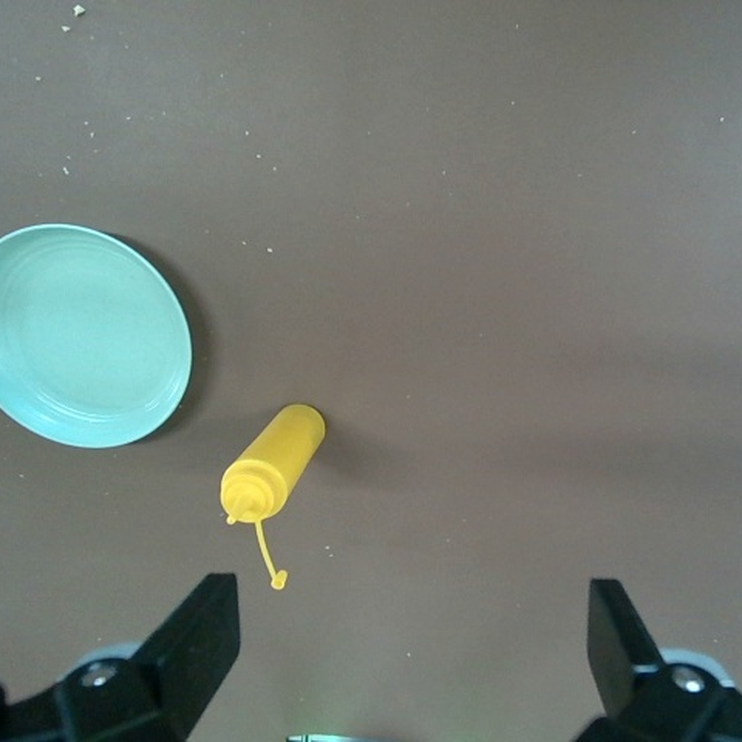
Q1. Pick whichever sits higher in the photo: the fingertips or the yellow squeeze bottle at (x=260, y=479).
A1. The yellow squeeze bottle at (x=260, y=479)

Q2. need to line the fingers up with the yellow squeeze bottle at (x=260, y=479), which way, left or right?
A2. Left

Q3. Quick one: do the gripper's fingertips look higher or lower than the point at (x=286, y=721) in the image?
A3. Higher

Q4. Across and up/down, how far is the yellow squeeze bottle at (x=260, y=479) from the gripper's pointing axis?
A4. Left 124 mm, down 43 mm

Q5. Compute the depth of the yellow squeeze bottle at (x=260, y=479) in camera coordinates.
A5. 414 mm

